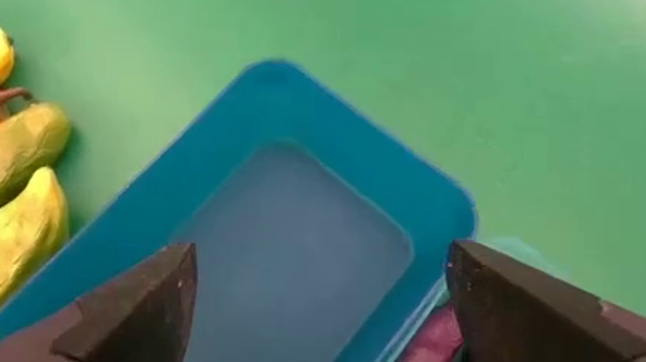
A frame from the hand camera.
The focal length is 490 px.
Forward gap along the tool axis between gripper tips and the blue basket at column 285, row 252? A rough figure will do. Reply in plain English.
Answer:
14 centimetres in the pointing direction.
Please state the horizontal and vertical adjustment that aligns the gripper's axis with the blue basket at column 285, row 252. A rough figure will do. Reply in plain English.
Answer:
The sideways and vertical offset from the gripper's axis to the blue basket at column 285, row 252 is 1 centimetre to the left and 8 centimetres down.
